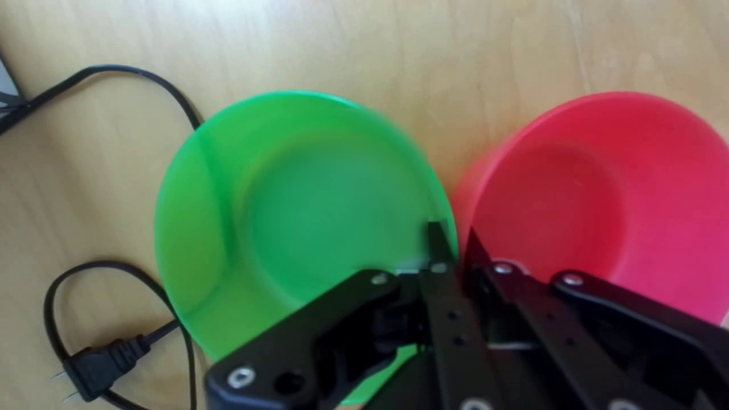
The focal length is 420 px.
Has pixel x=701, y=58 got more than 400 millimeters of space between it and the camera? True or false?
False
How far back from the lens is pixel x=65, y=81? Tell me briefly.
Somewhere near 190 millimeters.
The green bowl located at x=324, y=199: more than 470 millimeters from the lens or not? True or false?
False
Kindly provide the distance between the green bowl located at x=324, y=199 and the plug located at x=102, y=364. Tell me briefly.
About 136 millimeters, straight-line.
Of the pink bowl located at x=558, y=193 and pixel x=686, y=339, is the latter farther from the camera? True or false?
False
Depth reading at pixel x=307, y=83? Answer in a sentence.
I'd say 190 millimeters.
